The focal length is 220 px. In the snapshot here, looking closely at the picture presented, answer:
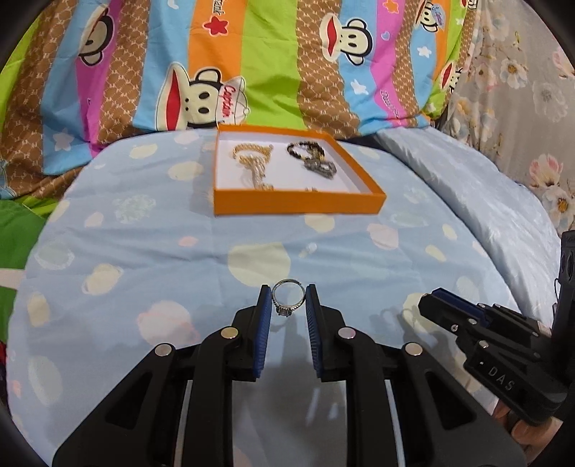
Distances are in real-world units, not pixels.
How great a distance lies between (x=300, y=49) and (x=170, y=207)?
0.537 metres

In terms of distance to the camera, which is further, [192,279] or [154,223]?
[154,223]

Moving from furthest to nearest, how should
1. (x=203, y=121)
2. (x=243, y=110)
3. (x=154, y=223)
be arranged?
(x=243, y=110) → (x=203, y=121) → (x=154, y=223)

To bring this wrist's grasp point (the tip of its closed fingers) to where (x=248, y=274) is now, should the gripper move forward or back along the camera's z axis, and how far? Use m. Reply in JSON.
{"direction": "forward", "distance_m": 0.052}

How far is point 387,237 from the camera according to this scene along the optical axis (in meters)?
0.250

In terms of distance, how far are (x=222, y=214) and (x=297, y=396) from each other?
7.10 inches

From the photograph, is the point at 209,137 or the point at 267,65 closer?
the point at 209,137

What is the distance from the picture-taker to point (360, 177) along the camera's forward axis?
0.313 metres

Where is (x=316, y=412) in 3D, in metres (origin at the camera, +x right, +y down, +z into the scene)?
(0.019, 0.121, 0.112)

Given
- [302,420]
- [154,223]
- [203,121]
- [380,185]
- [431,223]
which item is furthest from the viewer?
[203,121]

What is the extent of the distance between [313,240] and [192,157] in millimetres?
224

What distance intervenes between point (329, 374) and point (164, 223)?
0.669 ft

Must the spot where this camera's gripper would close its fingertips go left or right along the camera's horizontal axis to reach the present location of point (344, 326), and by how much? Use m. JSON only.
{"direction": "right", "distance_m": 0.025}

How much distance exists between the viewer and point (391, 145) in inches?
19.09

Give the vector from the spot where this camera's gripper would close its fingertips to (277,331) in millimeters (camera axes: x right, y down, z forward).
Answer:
(-7, 38, 21)

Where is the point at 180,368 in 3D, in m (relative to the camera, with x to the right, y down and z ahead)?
(-0.039, 0.050, 0.064)

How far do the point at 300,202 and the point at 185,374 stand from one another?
0.652 ft

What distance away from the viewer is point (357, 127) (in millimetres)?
498

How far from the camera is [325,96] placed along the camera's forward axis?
1.644 feet

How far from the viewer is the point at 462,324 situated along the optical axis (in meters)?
0.104

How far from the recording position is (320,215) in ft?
0.833

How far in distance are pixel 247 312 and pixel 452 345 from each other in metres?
0.207

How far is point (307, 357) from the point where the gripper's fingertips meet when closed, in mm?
58

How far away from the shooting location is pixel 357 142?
1.769 ft

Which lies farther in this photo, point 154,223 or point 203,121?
point 203,121

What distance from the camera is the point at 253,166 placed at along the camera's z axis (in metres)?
0.295

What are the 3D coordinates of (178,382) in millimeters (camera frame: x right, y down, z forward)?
(-40, 55, 60)
